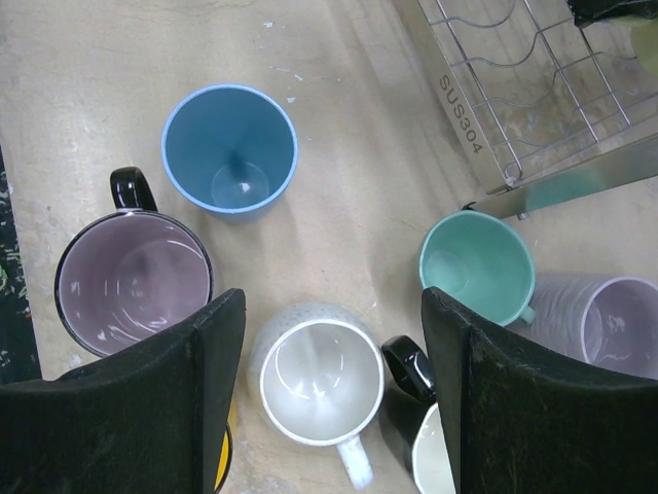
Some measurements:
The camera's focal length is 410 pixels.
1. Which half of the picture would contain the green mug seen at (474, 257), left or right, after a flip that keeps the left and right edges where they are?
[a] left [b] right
b
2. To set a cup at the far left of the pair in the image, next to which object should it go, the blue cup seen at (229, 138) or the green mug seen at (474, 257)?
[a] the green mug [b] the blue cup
b
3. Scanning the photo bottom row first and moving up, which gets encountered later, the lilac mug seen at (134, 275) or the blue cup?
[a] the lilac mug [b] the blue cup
b
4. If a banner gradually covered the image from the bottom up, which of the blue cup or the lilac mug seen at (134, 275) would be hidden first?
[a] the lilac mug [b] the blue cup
a
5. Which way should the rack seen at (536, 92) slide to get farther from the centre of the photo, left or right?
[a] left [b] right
b
